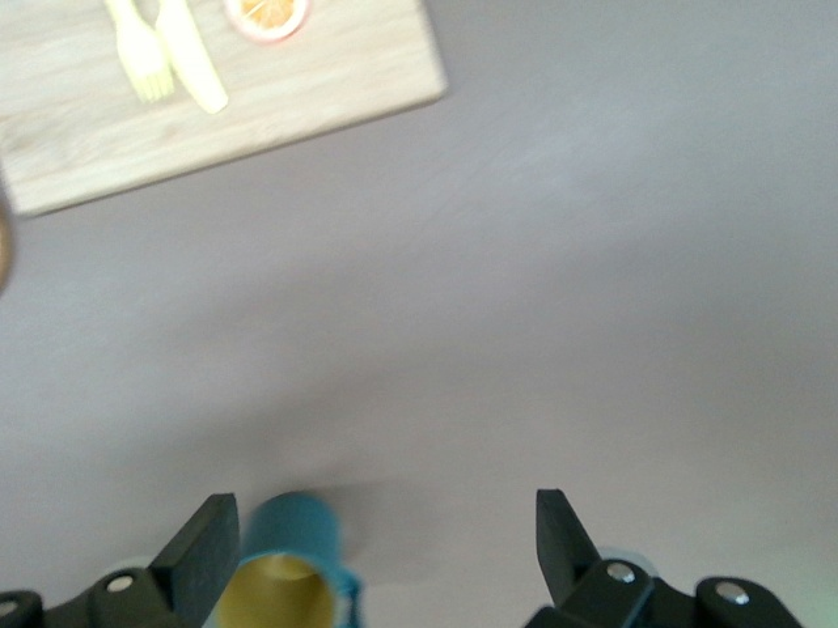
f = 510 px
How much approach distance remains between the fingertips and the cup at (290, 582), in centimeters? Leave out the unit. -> 22.3
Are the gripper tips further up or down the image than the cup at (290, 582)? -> up
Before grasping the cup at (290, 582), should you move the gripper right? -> no
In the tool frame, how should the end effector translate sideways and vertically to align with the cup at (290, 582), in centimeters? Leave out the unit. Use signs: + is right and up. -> -9.3, -18.2
